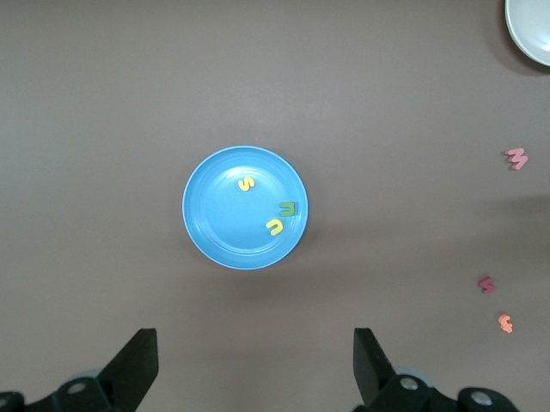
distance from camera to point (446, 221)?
About 55.1 centimetres.
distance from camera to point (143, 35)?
About 51.2 centimetres.
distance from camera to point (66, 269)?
About 56.3 centimetres.
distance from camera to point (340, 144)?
About 53.4 centimetres.
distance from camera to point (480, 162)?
About 53.8 centimetres.
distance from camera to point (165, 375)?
About 58.9 centimetres.
